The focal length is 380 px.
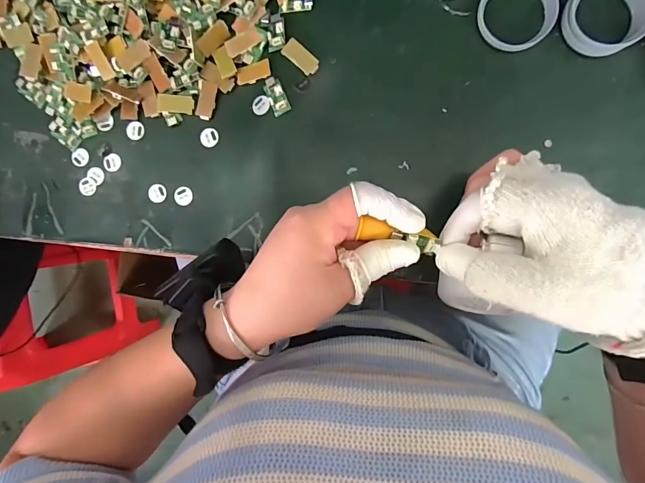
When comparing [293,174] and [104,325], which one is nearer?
[293,174]

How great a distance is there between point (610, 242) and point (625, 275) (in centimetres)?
1.8

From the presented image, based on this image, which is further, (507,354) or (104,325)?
(104,325)

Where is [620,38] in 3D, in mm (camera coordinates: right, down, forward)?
(238, -163, 311)

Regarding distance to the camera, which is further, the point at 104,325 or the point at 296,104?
the point at 104,325

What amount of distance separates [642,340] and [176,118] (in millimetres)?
367

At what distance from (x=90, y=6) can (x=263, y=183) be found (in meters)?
0.215

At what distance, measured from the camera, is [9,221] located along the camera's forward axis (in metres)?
0.347

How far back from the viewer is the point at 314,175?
328 millimetres

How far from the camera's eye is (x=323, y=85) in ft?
1.056

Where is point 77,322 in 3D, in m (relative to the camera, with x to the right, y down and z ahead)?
(-0.770, 0.253, 1.158)

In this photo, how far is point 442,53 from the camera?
321 mm

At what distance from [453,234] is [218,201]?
0.658ft

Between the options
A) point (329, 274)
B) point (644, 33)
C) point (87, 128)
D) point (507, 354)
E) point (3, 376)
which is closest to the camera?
point (329, 274)

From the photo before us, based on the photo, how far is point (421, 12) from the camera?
0.323 m

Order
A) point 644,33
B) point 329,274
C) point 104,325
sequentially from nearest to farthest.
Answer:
1. point 329,274
2. point 644,33
3. point 104,325

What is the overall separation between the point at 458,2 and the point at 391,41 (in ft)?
0.203

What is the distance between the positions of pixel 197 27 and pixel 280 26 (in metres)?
0.073

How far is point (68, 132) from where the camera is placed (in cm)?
34.6

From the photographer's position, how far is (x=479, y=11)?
31.7 centimetres

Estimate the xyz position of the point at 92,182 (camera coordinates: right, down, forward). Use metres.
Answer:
(-0.214, -0.055, 0.343)

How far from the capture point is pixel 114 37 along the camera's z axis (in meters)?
0.325

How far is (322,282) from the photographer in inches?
9.08
